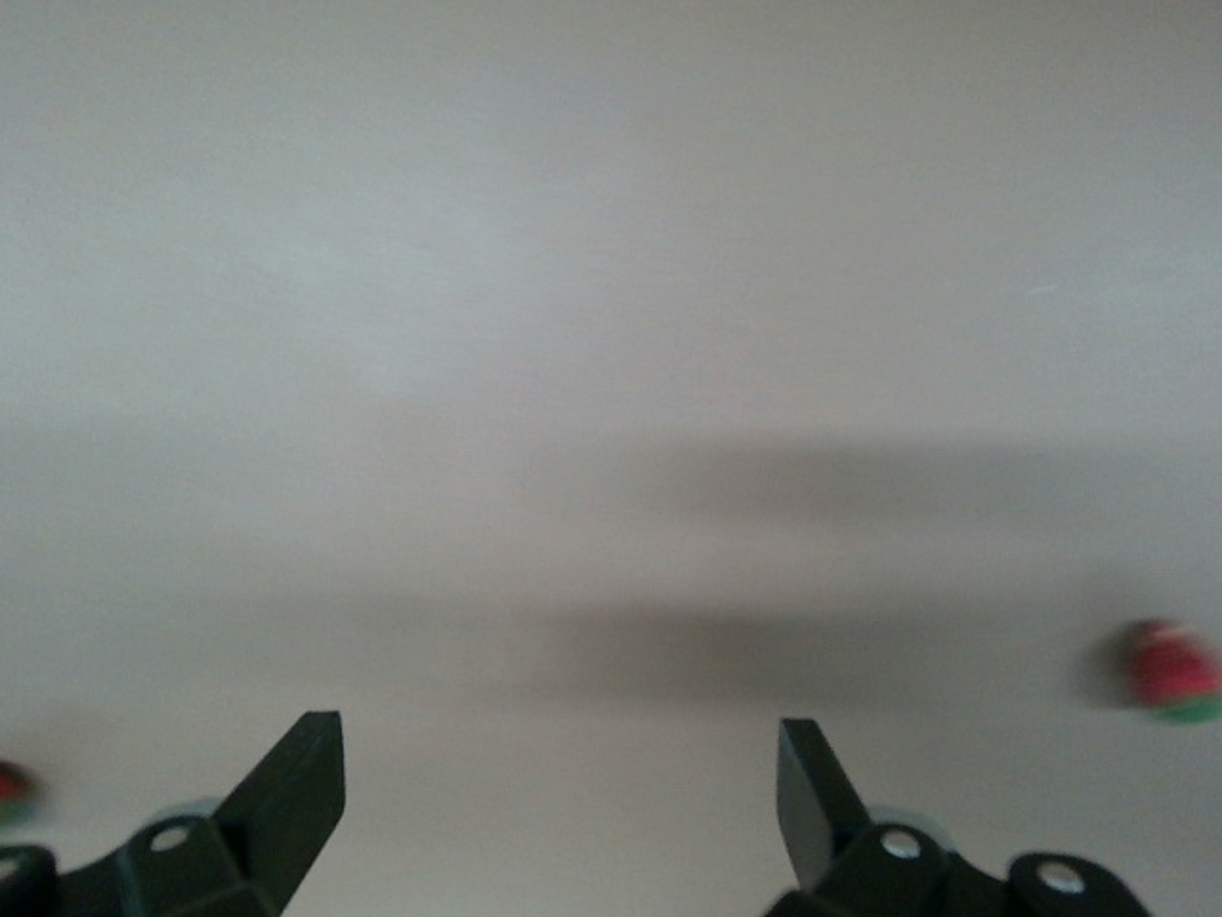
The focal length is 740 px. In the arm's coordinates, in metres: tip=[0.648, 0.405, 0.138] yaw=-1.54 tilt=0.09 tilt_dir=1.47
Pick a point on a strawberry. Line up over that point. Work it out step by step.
Strawberry: pixel (1173, 673)
Spot straight below the gripper: (616, 572)
Error right in the image: about 0.211 m
Error up in the image: about -0.035 m
Image right, in the arm's axes = (cos(yaw), sin(yaw)) = (cos(-1.54), sin(-1.54)) = (0.031, -1.000)
Image up, in the arm's axes = (-sin(yaw), cos(yaw)) = (1.000, 0.031)
Move = error right * image right + error up * image up = 0.211 * (0.031, -1.000) + (-0.035) * (1.000, 0.031) = (-0.028, -0.212) m
New position = tip + move = (0.648, 0.405) + (-0.028, -0.212) = (0.620, 0.193) m
Distance to move = sqrt((-0.028)^2 + (-0.212)^2) = 0.214 m
Lined up to begin with (within 0.02 m)? 0.214 >= 0.02, so no
